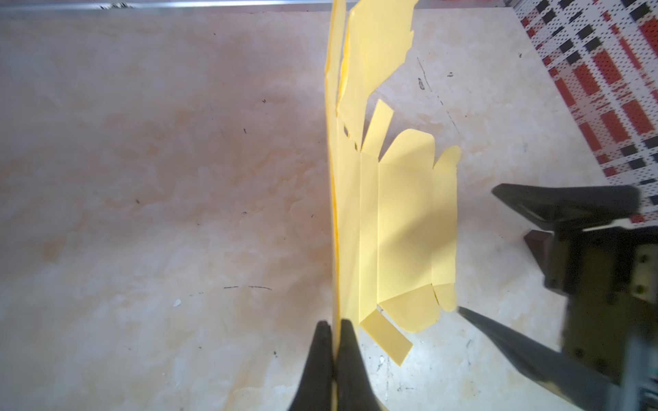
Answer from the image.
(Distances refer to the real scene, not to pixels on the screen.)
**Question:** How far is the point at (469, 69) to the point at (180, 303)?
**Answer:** 57 cm.

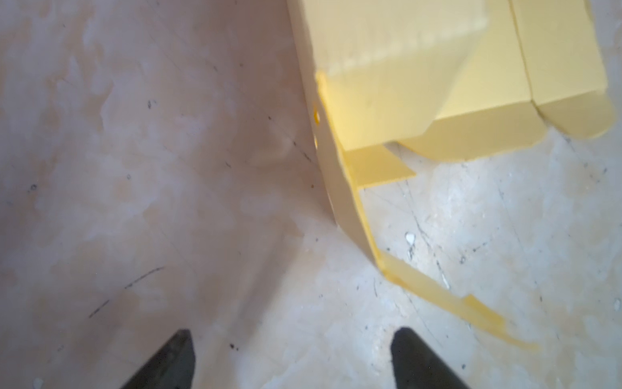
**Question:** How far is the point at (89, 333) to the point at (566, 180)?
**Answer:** 30 cm.

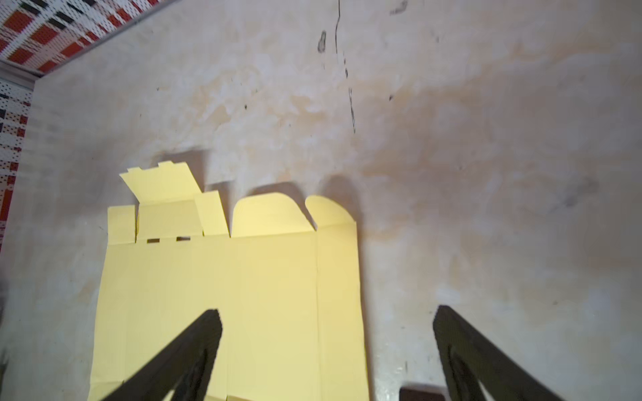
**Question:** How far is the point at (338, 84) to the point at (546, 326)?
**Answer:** 23 cm.

